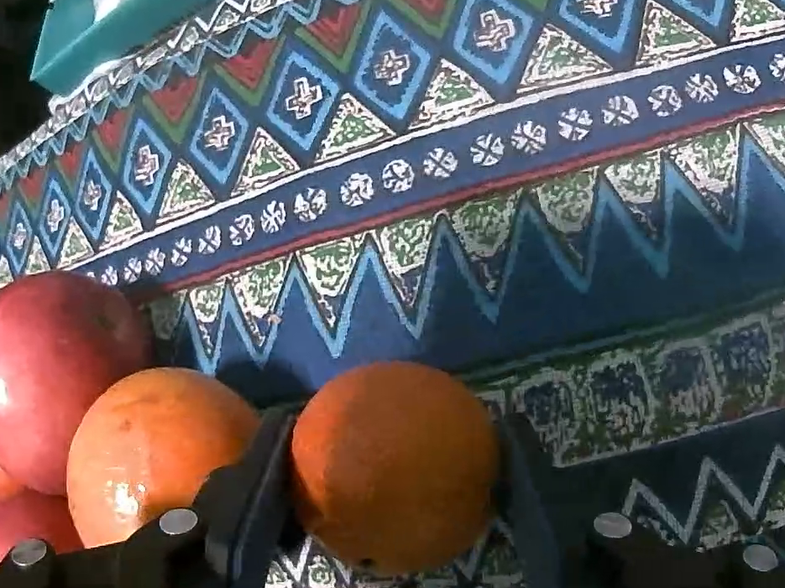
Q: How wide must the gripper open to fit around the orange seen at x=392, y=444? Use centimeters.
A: 4.2
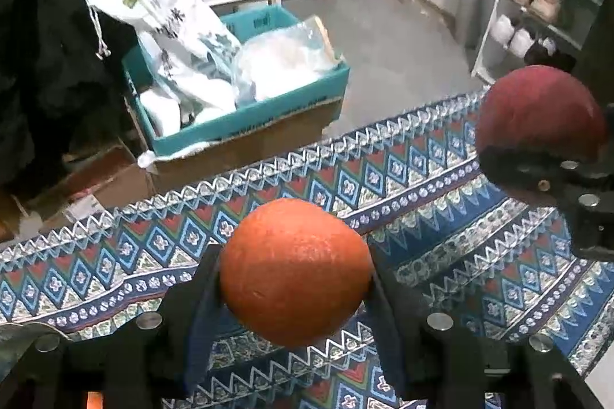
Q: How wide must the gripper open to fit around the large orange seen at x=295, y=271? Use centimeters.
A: 4.1
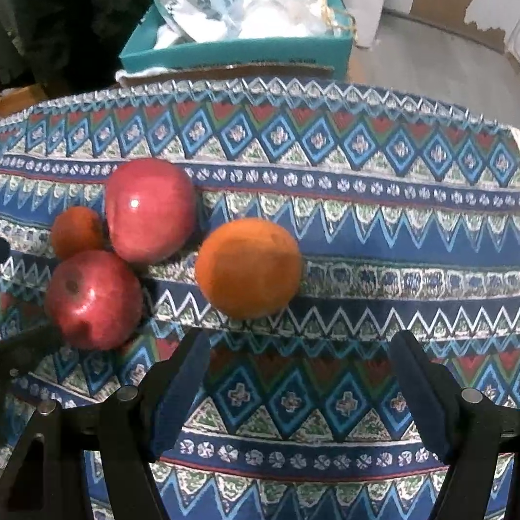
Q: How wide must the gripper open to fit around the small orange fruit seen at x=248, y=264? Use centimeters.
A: 6.1
